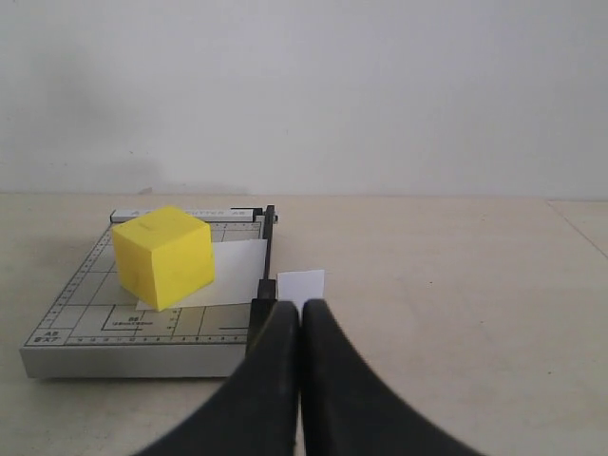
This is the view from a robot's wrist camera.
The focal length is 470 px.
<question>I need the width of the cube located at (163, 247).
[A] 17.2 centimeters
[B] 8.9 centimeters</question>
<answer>B</answer>
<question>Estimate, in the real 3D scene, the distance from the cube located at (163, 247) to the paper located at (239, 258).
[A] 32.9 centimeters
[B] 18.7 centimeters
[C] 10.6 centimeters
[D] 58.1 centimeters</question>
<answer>C</answer>
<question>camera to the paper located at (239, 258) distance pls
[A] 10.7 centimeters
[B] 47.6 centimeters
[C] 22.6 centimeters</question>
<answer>B</answer>
